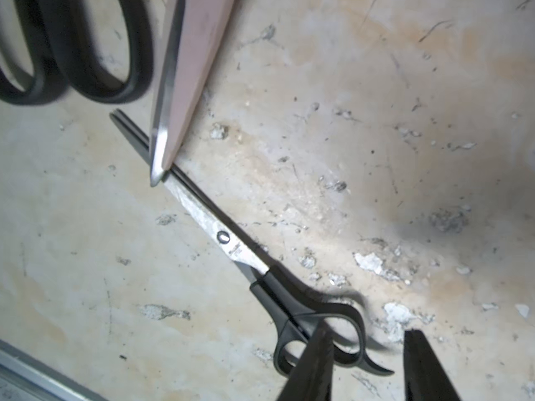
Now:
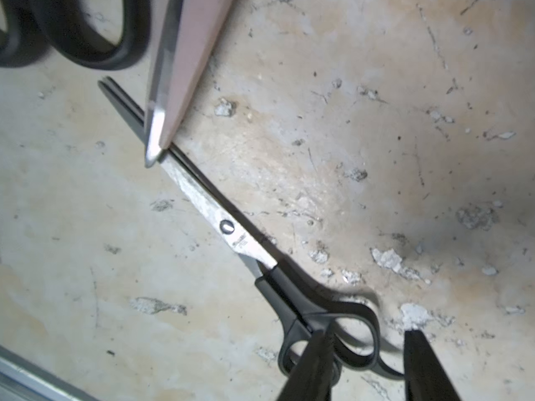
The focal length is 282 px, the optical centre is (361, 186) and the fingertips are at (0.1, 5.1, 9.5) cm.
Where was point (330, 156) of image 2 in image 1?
[313, 170]
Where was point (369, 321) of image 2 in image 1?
[355, 320]
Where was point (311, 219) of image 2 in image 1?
[298, 227]
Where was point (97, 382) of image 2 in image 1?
[111, 386]
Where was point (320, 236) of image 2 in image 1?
[307, 243]
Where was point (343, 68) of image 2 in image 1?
[319, 93]
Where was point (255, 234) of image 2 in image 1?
[249, 243]
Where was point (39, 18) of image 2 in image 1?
[60, 63]
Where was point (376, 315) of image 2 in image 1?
[361, 315]
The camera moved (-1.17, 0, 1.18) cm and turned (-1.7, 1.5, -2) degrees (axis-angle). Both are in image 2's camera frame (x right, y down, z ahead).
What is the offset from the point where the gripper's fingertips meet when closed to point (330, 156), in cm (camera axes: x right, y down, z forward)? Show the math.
Same point in image 1: (313, 170)
Lens distortion: small
Without the rotation = (313, 170) rotated by (1.7, -1.5, 2) degrees = (306, 160)
Shift in x = 306 - 330 = -24 px
Pixels from centre = 306 - 361 = -55 px
Depth = (focal length * move right - pixels from centre * move ahead) / shift = (282 * (-1.17) - (-55) * 1.18) / (-24) = (-329.94 - (-64.9)) / (-24) = -265.04 / (-24) = 11.0 cm
Right of the camera = (x - centre x) * depth / focal length = (330 - 361) * 11.0 / 282 = -1.2 cm
Down from the camera = (y - centre y) * depth / focal length = (156 - 186) * 11.0 / 282 = -1.2 cm
From the fingertips = (right, down, depth) - fingertips = (-1.2, -1.2, 11.0) - (0.1, 5.1, 9.5) = (-1.3, -6.3, 1.5) cm
Is that point where the fingertips would close? no
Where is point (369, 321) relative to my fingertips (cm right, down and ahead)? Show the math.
Same point in image 1: (355, 320)
Lens distortion: small
Without the rotation = (355, 320) rotated by (1.7, -1.5, 2) degrees = (343, 310)
Shift in x = 343 - 369 = -26 px
Pixels from centre = 343 - 361 = -18 px
Depth = (focal length * move right - pixels from centre * move ahead) / shift = (282 * (-1.17) - (-18) * 1.18) / (-26) = (-329.94 - (-21.24)) / (-26) = -308.7 / (-26) = 11.9 cm
Right of the camera ~ 0.3 cm
Down from the camera ~ 5.3 cm
From the fingertips = (right, down, depth) - fingertips = (0.3, 5.3, 11.9) - (0.1, 5.1, 9.5) = (0.2, 0.2, 2.4) cm
Is that point where the fingertips would close? no
